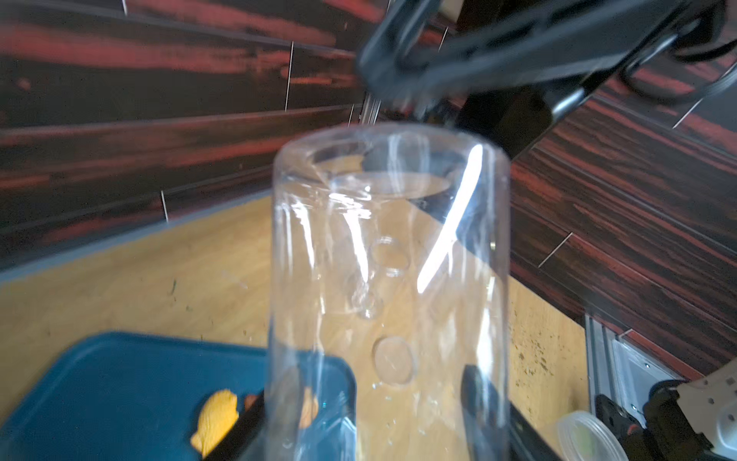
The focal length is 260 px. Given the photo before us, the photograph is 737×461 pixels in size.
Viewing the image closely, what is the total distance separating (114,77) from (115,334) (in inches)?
10.90

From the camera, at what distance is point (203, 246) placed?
41.7cm

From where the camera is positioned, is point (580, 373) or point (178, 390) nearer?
point (178, 390)

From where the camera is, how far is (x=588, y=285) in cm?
59.2

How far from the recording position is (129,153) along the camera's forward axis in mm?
352

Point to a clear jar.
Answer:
[390,280]

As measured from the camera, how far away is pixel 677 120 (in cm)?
43.4

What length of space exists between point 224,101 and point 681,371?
104.2 cm

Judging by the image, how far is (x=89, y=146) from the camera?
316mm

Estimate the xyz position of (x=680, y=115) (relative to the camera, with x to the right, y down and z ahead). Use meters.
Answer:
(0.507, -0.187, 0.431)

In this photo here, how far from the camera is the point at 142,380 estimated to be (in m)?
0.28

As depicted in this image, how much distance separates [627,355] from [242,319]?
77.3 centimetres

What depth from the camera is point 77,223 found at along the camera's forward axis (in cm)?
34.8

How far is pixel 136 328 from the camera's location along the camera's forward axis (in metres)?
0.31

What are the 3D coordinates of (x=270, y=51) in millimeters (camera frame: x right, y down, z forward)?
(-181, -288, 435)

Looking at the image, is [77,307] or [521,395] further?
[521,395]

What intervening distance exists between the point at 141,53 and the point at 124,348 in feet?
1.06

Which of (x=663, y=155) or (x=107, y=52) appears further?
(x=663, y=155)
